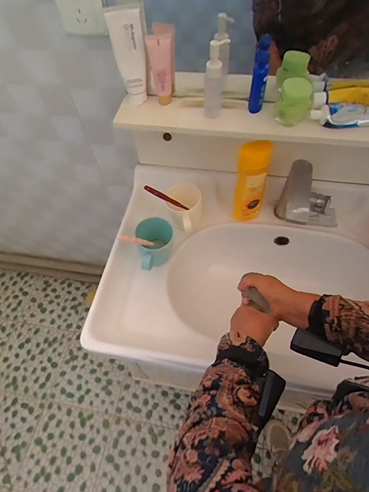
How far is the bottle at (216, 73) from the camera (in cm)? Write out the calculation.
Edges: (216, 39), (212, 118)
Physical size ≈ 14.1 cm
Size in the image = √((216 − 212)² + (118 − 39)²) = 79 px
Focal length ≈ 300 px
Distance from the camera = focal length × physical size ÷ size in the image = 300 × 14.1 ÷ 79 = 53.5 cm
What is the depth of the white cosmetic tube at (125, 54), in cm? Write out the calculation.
Edges: (121, 6), (134, 104)
Physical size ≈ 18.4 cm
Size in the image = √((134 − 121)² + (104 − 6)²) = 99 px
Distance from the camera = focal length × physical size ÷ size in the image = 300 × 18.4 ÷ 99 = 55.8 cm
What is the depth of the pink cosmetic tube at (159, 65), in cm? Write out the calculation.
Edges: (159, 34), (160, 104)
Physical size ≈ 13.2 cm
Size in the image = √((160 − 159)² + (104 − 34)²) = 70 px
Distance from the camera = focal length × physical size ÷ size in the image = 300 × 13.2 ÷ 70 = 56.6 cm
